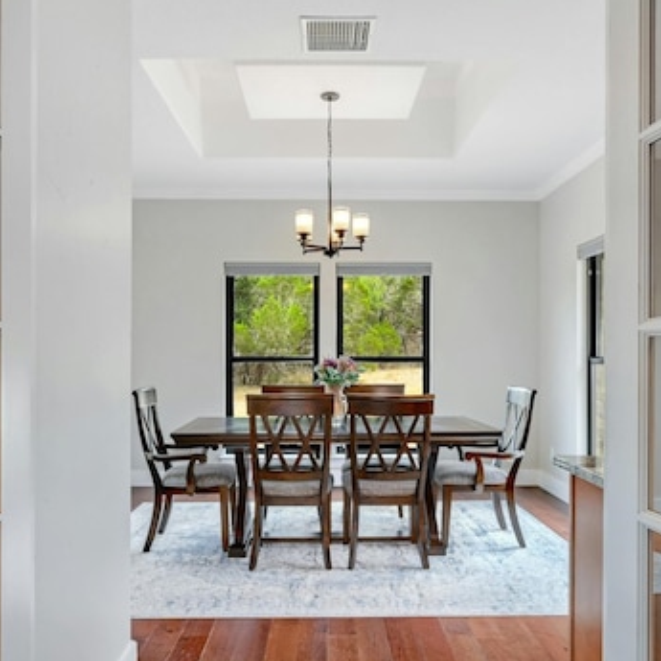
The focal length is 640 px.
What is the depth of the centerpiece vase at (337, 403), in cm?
468.6
